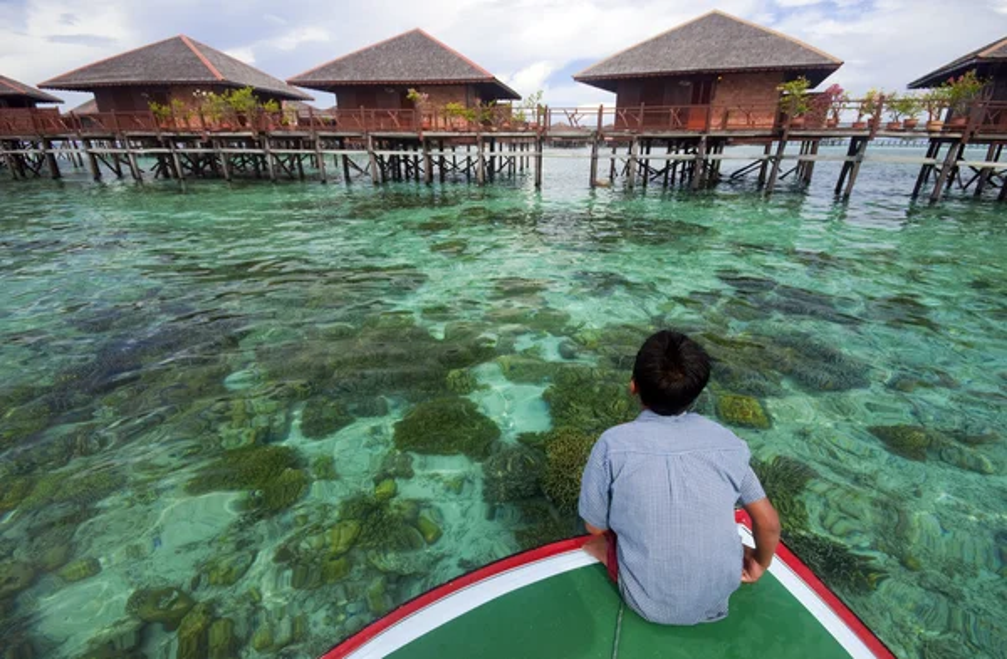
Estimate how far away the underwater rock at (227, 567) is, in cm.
332.0
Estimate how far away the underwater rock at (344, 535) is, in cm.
358.4
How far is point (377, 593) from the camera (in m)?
3.132
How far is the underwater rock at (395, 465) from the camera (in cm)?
438.3
